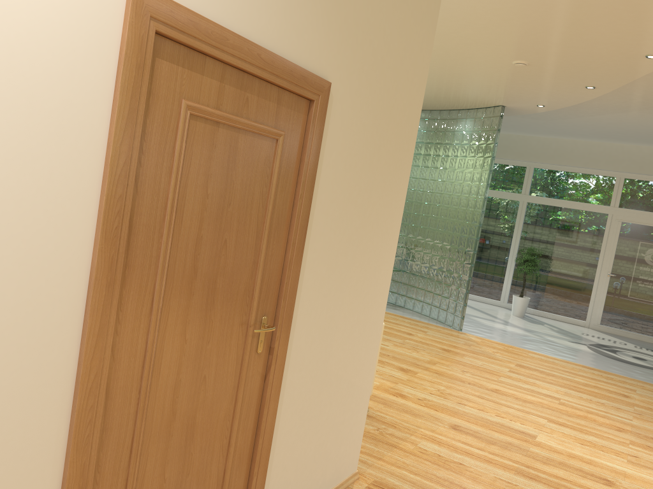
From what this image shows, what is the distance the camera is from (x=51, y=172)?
138cm

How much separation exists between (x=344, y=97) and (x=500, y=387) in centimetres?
435

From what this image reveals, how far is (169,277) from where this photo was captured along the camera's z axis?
1799 mm

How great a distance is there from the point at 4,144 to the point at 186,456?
1.27 metres

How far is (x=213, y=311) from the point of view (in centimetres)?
201

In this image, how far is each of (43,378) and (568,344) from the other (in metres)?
8.68

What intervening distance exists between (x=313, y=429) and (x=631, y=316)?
376 inches

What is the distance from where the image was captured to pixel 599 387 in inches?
257

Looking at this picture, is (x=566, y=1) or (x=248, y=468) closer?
(x=248, y=468)

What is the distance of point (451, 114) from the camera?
29.9 ft

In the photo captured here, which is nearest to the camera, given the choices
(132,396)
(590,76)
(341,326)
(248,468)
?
(132,396)

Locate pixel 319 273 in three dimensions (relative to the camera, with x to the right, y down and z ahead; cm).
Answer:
(-3, 13, 259)

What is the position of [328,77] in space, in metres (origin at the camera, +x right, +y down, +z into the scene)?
(0.01, -0.69, 2.34)

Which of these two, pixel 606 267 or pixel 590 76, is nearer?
pixel 590 76

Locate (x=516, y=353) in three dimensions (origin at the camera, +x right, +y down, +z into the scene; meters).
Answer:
(2.56, 1.46, 7.60)

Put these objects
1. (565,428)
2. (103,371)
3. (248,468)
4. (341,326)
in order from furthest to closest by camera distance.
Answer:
(565,428) > (341,326) > (248,468) > (103,371)

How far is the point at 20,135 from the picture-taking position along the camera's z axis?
4.25 ft

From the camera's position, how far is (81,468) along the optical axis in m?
1.60

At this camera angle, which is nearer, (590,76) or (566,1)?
(566,1)

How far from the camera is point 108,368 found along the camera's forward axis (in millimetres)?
1656

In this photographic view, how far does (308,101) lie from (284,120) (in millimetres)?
182

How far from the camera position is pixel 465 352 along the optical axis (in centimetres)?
714

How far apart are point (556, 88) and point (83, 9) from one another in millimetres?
6356
